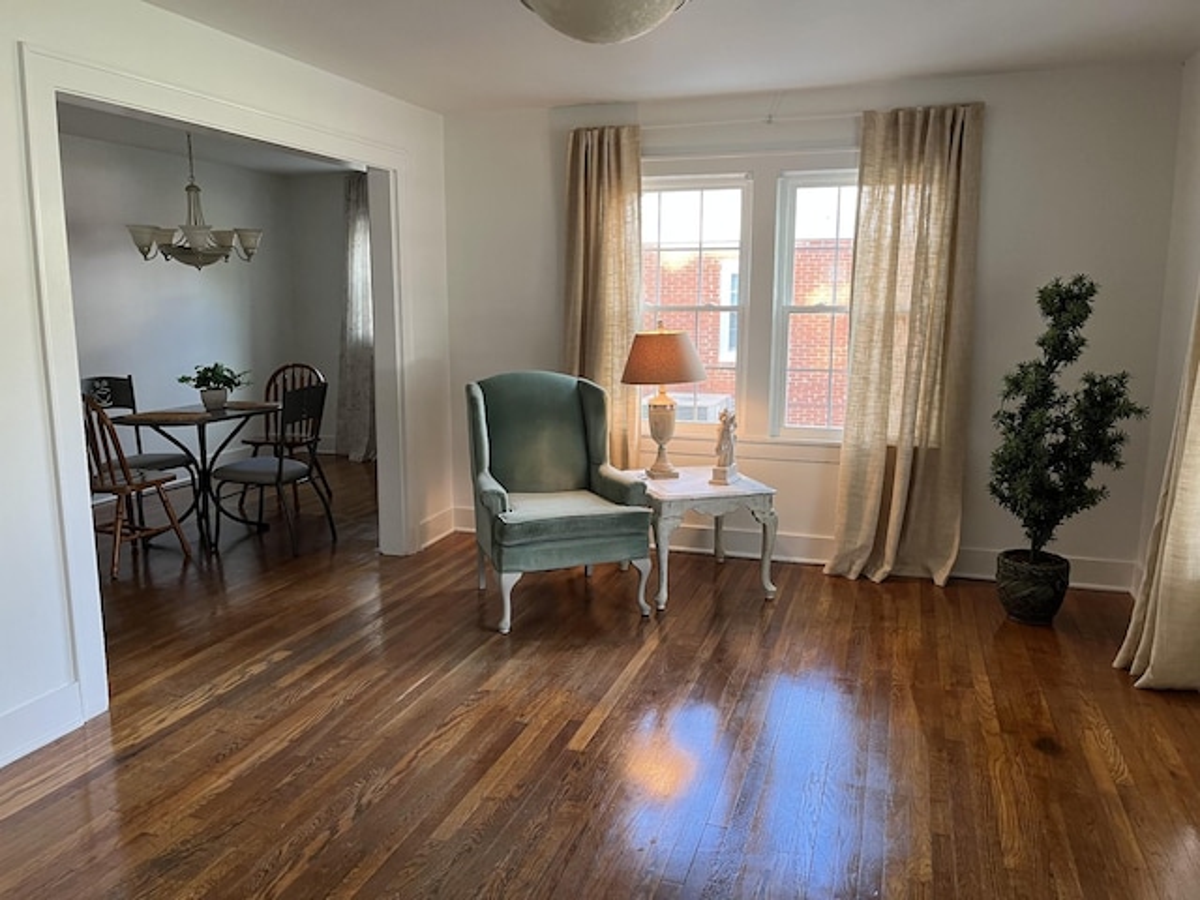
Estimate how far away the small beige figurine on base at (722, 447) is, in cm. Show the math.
Opposite edges: (732, 410), (722, 485)
True size ≈ 38.3 cm
Size in the image = √((732 - 722)² + (485 - 410)²) = 76 px
Focal length ≈ 860 px
Depth = focal length × true size / size in the image = 860 × 38.3 / 76 = 433.4 cm
